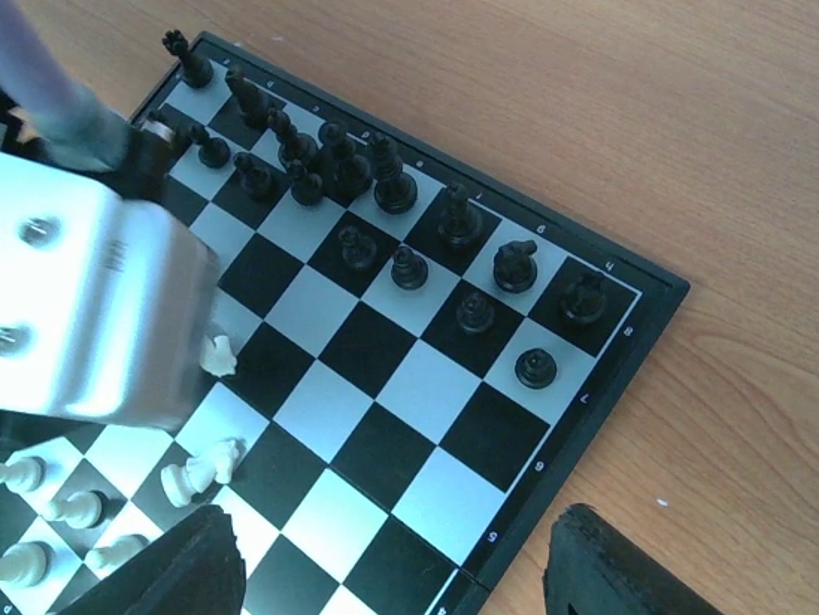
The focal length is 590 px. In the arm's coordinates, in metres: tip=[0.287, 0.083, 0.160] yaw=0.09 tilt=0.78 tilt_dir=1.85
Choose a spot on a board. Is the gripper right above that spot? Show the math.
Board: pixel (403, 467)
Spot straight below the gripper: (457, 525)
Error right in the picture ≈ -0.020 m
Error up in the picture ≈ 0.021 m
Picture right, in the arm's axes = (cos(yaw), sin(yaw)) = (cos(0.09), sin(0.09)) = (0.996, 0.090)
Picture up, in the arm's axes = (-sin(yaw), cos(yaw)) = (-0.090, 0.996)
Move = error right × picture right + error up × picture up = -0.020 × (0.996, 0.090) + 0.021 × (-0.090, 0.996) = (-0.022, 0.019) m
Target = tip + move = (0.287, 0.083) + (-0.022, 0.019) = (0.265, 0.102) m
Distance to move = √((-0.022)² + 0.019²) = 0.029 m
Lined up (within 0.02 m)? 0.029 ≥ 0.02, so no
